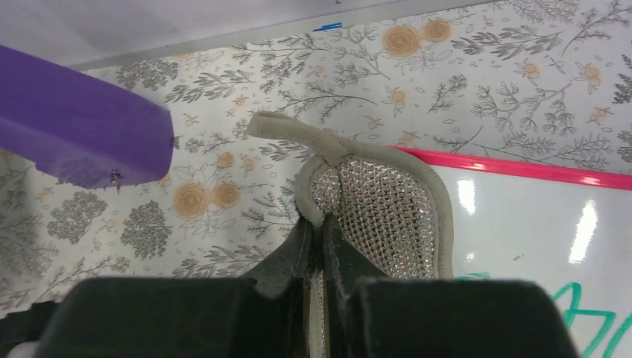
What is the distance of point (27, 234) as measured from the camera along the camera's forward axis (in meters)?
0.371

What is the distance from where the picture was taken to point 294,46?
37.3cm

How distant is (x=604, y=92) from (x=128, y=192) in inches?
20.32

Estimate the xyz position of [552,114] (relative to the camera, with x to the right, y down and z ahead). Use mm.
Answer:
(237, -69, 323)

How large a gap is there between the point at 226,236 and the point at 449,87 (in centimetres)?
28.4

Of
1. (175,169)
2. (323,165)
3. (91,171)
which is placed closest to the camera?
(323,165)

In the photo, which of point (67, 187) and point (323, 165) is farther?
point (67, 187)

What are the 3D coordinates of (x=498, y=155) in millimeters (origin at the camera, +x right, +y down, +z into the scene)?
(181, -27, 323)

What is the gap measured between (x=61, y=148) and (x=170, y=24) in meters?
0.194

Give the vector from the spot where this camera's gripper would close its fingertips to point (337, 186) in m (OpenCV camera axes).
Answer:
(0.009, -0.017, -0.012)

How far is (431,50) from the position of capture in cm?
35.1

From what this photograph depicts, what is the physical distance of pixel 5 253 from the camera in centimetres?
37.0

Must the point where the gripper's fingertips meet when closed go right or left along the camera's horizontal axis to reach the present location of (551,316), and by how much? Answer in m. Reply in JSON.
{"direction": "right", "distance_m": 0.024}

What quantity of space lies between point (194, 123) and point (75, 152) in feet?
0.403

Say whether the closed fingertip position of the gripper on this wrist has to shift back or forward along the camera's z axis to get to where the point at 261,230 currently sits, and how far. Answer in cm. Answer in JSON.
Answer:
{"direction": "forward", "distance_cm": 18.9}

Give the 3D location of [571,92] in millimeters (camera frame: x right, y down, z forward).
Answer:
(257, -92, 325)

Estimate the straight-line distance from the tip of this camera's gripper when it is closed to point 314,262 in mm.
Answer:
46

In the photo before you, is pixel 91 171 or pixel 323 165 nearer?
pixel 323 165

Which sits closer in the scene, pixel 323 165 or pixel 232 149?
pixel 323 165

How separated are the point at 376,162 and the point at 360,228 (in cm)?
3.0

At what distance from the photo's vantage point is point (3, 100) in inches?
8.75

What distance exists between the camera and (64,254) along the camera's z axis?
361 millimetres

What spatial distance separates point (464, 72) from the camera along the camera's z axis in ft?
1.122

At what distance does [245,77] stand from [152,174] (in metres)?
0.150

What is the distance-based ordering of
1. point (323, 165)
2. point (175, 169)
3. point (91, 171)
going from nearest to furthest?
point (323, 165), point (91, 171), point (175, 169)

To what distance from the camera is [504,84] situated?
33.5 centimetres

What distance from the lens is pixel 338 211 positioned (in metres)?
0.140
